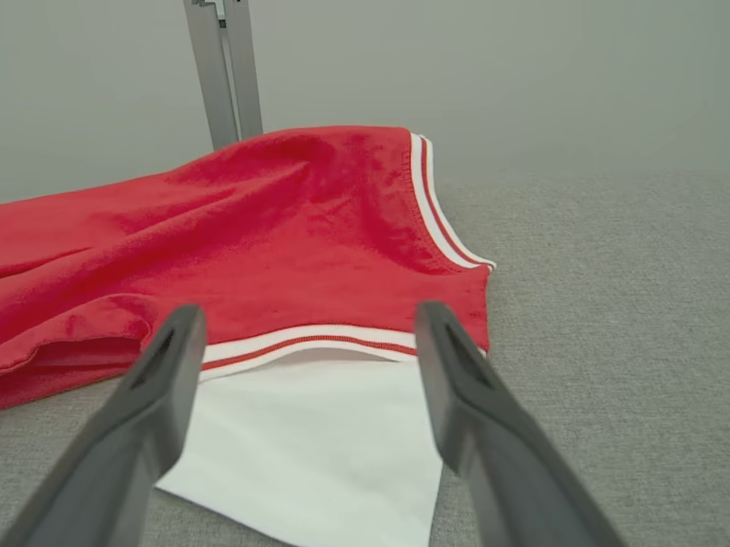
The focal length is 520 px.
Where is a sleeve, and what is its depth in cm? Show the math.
Pixel: (310, 459)
Endpoints: (285, 543), (353, 351)
Span in the image = sqrt((353 - 285)^2 + (543 - 351)^2) = 204 px
True span: about 9.0 cm
Depth = focal length * true span / span in the image = 520 * 9.0 / 204 = 22.9 cm
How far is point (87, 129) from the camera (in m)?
0.749
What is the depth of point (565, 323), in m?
0.284
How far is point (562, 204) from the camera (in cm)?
39.5
